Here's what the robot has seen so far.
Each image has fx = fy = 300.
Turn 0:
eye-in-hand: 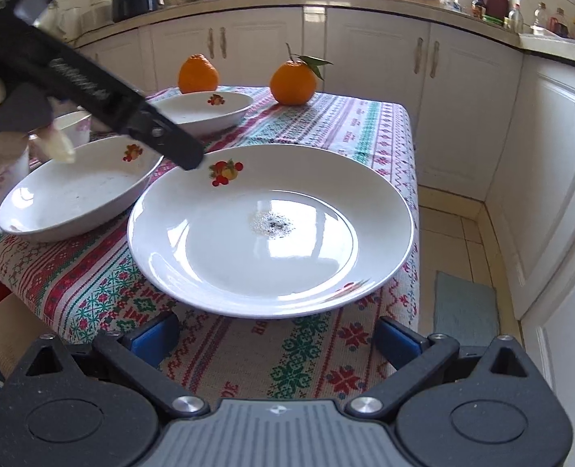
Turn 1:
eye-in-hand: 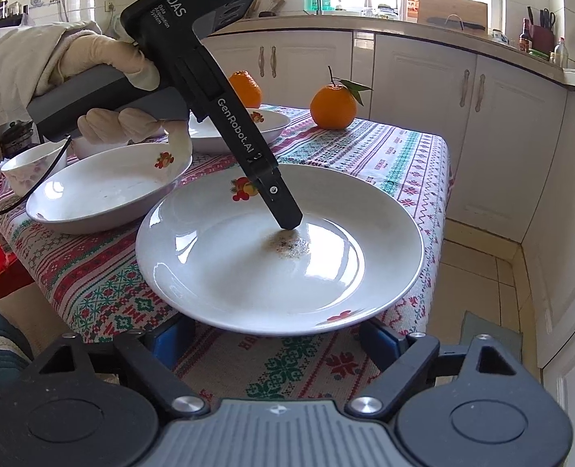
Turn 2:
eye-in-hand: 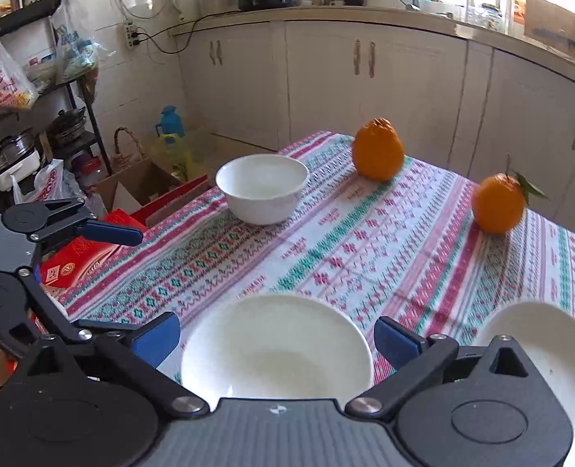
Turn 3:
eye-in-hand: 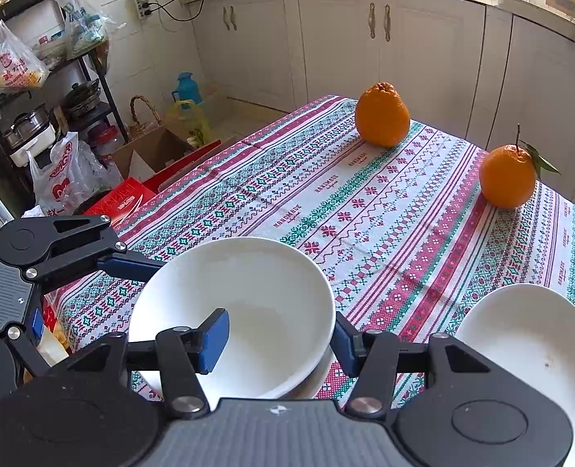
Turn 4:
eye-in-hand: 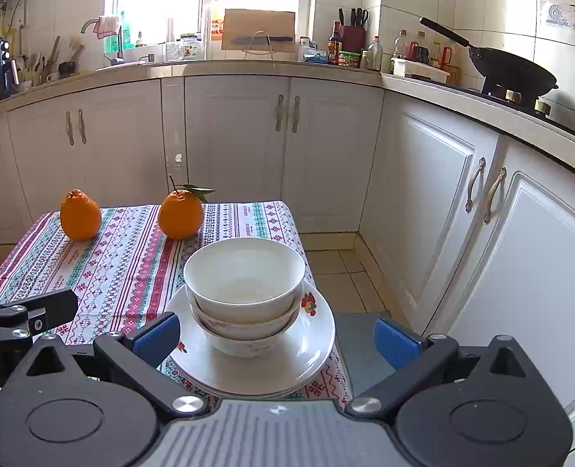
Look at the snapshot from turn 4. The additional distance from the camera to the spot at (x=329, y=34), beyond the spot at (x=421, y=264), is 41.4 cm.
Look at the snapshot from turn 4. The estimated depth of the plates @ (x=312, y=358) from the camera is 28.3 cm.
